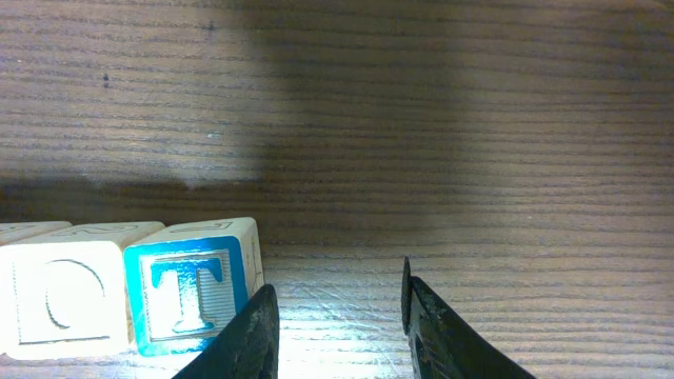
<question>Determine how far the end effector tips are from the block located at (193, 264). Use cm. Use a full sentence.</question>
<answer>The distance separating the block located at (193, 264) from the fingertips is 4 cm.</answer>
